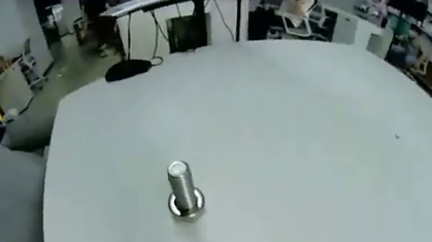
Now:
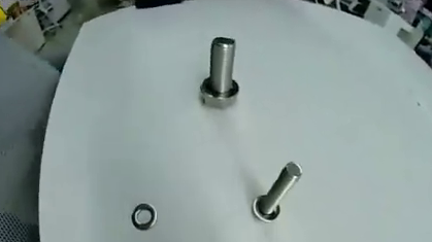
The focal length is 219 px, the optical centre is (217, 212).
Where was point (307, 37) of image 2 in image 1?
[275, 94]
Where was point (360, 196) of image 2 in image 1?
out of view
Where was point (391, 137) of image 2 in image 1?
[366, 199]
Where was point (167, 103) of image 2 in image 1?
[143, 220]
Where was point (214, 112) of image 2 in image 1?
[186, 227]
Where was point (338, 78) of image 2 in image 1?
[309, 144]
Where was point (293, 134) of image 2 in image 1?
[260, 237]
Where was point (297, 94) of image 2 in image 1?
[264, 184]
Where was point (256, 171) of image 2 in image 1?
out of view
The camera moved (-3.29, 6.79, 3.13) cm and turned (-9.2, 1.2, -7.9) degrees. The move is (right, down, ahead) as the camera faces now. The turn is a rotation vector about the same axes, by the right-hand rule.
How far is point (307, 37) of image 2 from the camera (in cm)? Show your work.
Same point in image 1: (275, 94)
Lens distortion: too large to triangulate
Depth: about 26.9 cm
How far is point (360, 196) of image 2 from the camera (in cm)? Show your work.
Same point in image 1: out of view, so can't triangulate
Depth: about 16.7 cm
